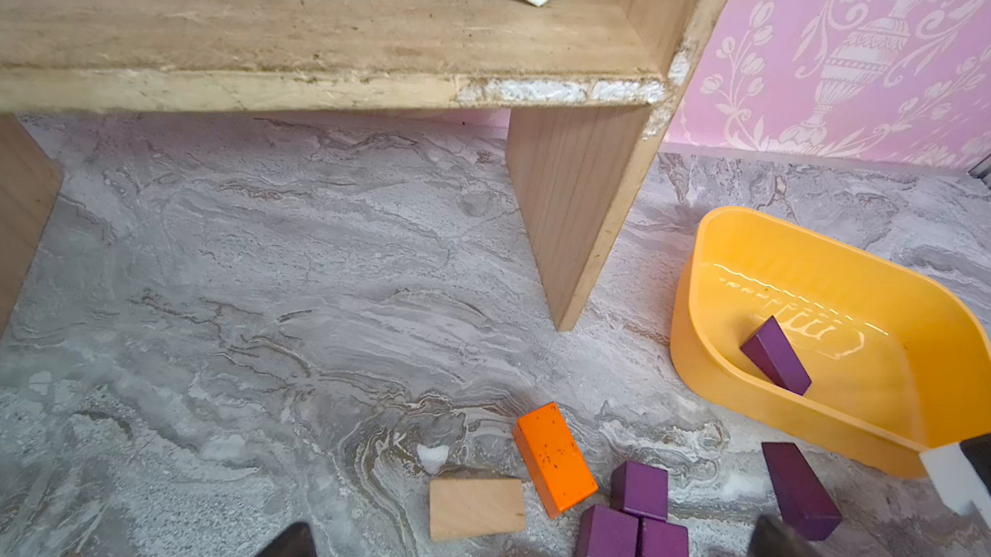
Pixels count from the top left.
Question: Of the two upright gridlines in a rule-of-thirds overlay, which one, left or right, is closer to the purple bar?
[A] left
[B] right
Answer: [B]

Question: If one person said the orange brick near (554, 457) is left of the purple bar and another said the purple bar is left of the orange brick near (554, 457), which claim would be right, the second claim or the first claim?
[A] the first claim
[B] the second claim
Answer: [A]

